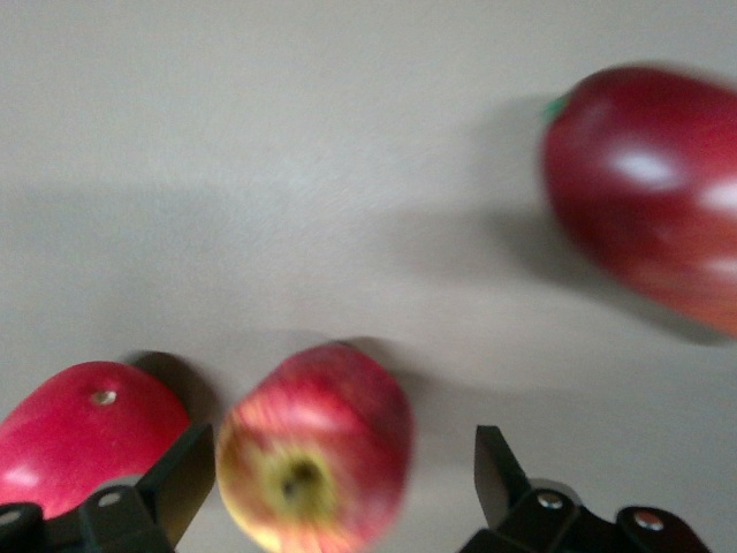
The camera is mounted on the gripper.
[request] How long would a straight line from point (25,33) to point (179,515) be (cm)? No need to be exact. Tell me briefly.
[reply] Around 22cm, point to point.
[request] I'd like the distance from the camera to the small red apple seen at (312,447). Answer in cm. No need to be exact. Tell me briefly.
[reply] Roughly 14cm.
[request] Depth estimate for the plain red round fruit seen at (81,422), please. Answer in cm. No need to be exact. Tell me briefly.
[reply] About 16cm from the camera.
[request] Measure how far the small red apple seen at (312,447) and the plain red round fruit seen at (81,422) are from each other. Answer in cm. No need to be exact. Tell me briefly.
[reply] I'd say 9cm.
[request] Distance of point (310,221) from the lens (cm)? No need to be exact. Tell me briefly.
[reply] 19cm, roughly.
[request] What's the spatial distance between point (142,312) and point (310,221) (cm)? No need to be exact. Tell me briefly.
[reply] I get 10cm.
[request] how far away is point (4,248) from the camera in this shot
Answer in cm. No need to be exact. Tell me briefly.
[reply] Looks like 22cm.
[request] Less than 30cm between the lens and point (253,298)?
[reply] Yes.
